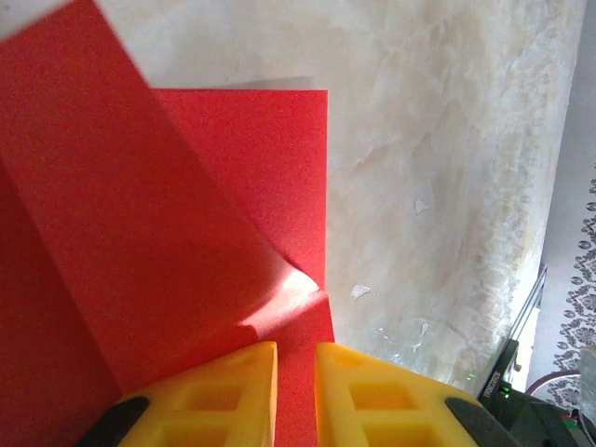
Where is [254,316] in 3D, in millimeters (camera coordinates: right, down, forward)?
(-9, 21, 88)

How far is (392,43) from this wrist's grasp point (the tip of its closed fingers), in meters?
0.102

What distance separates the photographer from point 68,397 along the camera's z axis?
0.196 feet

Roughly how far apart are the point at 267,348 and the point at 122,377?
0.032 m

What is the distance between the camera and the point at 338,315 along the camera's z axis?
123 millimetres

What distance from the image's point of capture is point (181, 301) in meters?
0.072

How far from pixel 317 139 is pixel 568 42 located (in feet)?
1.413

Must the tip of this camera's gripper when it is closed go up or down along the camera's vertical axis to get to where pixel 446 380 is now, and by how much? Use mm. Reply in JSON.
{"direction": "down", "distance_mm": 70}

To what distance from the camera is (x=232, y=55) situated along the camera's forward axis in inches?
2.90

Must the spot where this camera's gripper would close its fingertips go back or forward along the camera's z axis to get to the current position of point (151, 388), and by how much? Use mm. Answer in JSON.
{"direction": "back", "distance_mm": 26}

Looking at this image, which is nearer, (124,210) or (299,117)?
(124,210)

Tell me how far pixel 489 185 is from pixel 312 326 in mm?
191

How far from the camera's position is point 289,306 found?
9.7 cm

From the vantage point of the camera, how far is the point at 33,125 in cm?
5.1

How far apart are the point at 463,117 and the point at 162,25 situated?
16.1 cm

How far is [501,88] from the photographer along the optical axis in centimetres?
22.3

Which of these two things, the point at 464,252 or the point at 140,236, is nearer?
the point at 140,236

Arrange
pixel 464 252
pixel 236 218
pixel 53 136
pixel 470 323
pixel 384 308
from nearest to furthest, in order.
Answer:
pixel 53 136 < pixel 236 218 < pixel 384 308 < pixel 464 252 < pixel 470 323

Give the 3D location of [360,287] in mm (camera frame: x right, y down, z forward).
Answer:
(25, 22, 131)

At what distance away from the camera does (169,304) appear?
70 mm

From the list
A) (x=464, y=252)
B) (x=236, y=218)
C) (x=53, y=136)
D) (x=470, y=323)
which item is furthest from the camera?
(x=470, y=323)

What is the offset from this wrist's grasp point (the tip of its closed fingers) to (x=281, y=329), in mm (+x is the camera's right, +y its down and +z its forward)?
(-3, -7, 2)

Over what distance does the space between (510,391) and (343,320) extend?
1.117 feet

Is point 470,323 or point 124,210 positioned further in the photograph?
point 470,323

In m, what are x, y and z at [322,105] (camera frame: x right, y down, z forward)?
(0.008, -0.031, 0.094)

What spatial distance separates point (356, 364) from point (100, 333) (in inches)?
1.98

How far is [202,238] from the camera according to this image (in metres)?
0.073
